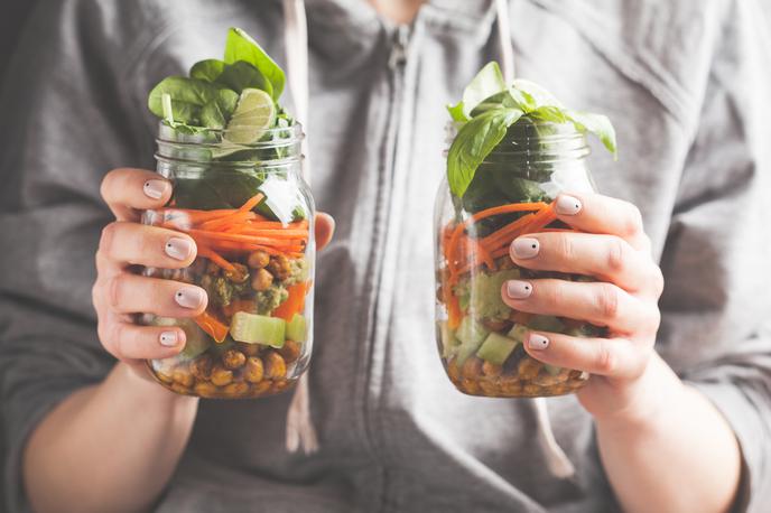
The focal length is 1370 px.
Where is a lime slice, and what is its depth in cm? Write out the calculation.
Position in the image: (250, 118)
Edges: (234, 142), (267, 93)
Size in the image = sqrt((267 - 234)^2 + (142 - 93)^2) = 59 px
Actual size: about 2.7 cm
Depth = focal length * actual size / size in the image = 1370 * 2.7 / 59 = 62.7 cm
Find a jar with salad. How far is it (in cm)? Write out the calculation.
Position in the image: (235, 224)
Edges: (229, 33), (245, 395)
Size in the image = sqrt((245 - 229)^2 + (395 - 33)^2) = 362 px
Actual size: about 17.0 cm
Depth = focal length * actual size / size in the image = 1370 * 17.0 / 362 = 64.3 cm
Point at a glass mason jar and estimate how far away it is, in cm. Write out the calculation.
Position in the image: (491, 266)
Edges: (484, 395), (525, 118)
Size in the image = sqrt((525 - 484)^2 + (395 - 118)^2) = 280 px
Actual size: about 13.2 cm
Depth = focal length * actual size / size in the image = 1370 * 13.2 / 280 = 64.6 cm
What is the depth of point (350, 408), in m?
0.826
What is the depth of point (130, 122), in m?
0.869
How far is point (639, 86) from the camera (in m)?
0.835
